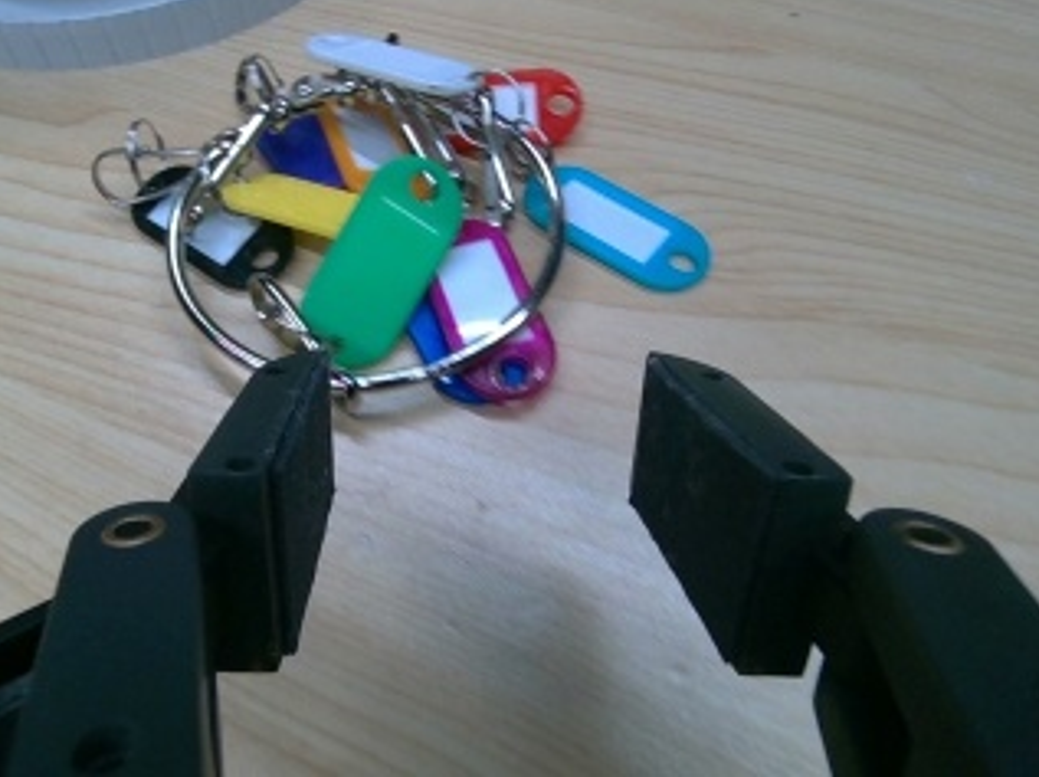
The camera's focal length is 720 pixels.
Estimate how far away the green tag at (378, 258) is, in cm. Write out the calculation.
Real span ≈ 2.2 cm
Edge pixels: (336, 233), (426, 286)
Span in pixels = sqrt((426 - 336)^2 + (286 - 233)^2) = 104 px
Depth = focal length * real span / span in pixels = 720 * 2.2 / 104 = 15.2 cm
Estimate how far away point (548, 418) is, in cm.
14.6
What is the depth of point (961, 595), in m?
0.06
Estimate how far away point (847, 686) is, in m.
0.07
